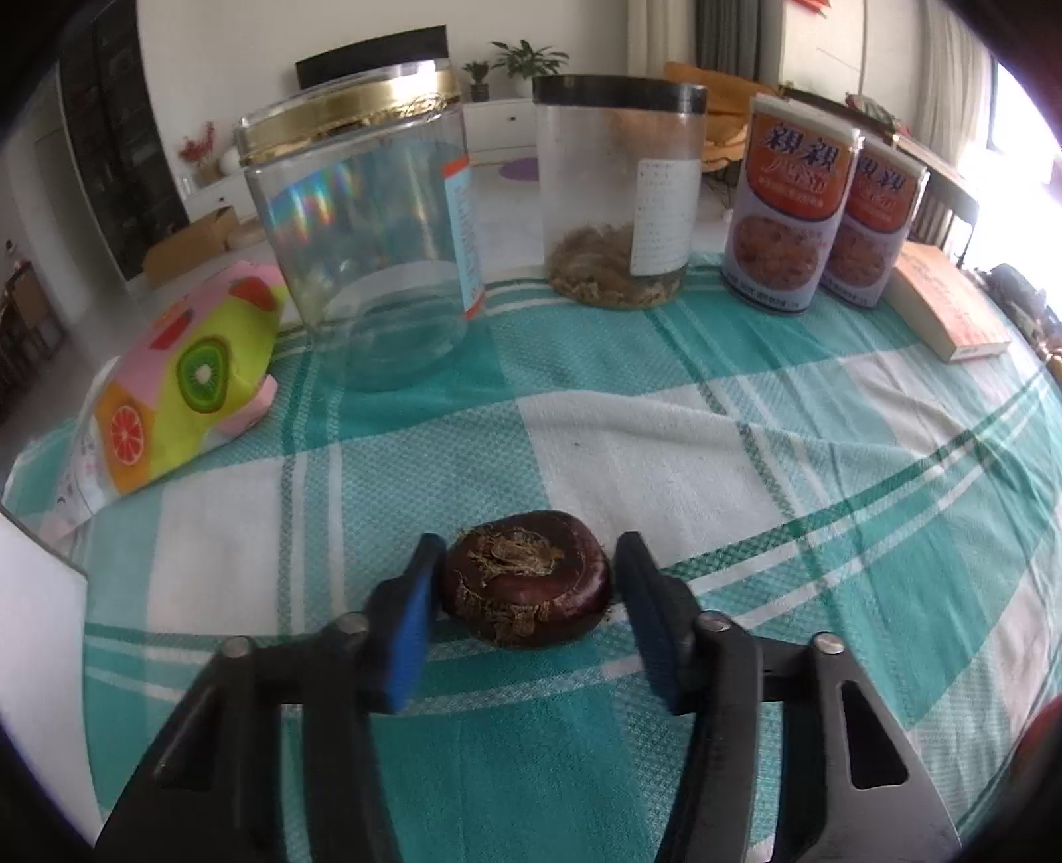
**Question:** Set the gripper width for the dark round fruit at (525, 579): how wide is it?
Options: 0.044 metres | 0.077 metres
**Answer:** 0.044 metres

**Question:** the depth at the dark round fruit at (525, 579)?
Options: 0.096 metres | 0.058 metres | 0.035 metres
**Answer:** 0.096 metres

